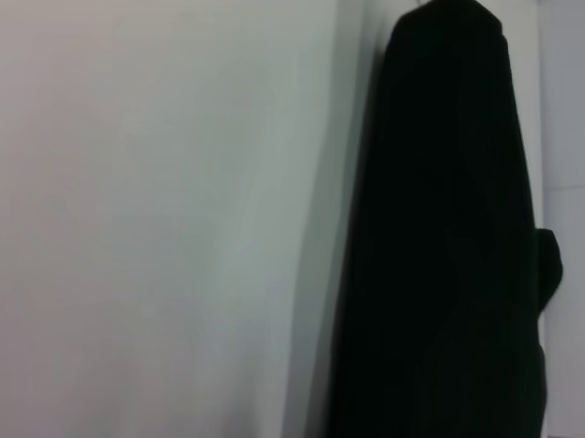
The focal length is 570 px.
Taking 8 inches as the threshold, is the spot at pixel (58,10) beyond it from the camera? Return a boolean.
False

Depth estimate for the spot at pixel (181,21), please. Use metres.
Approximately 0.165 metres.

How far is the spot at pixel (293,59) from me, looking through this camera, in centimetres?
Approximately 22.3 centimetres.

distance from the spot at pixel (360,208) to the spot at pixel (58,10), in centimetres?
Approximately 16.7 centimetres.

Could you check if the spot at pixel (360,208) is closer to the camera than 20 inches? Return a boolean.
True

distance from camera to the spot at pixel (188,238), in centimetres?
Approximately 16.0 centimetres.

